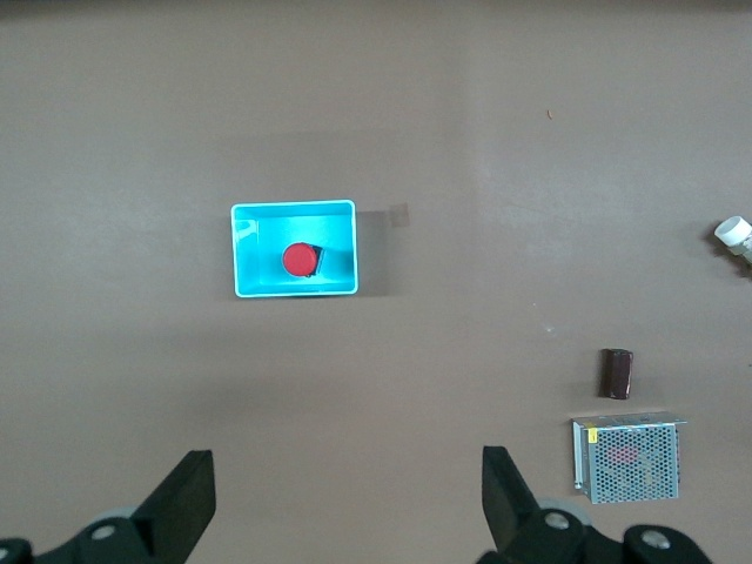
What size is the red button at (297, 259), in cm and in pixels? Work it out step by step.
Real size ≈ 3.9 cm
Endpoints: (283, 259), (317, 259)
Apparent size = 317 − 283 = 34 px
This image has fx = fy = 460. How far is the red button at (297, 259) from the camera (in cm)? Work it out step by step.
Distance = focal length × real size ÷ apparent size = 460 × 3.9 ÷ 34 = 52.8 cm
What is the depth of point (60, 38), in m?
0.588
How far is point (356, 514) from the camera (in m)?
0.618
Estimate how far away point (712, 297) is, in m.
0.588
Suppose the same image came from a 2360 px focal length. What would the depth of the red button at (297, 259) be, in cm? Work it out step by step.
Distance = focal length × real size ÷ apparent size = 2360 × 3.9 ÷ 34 = 270.7 cm
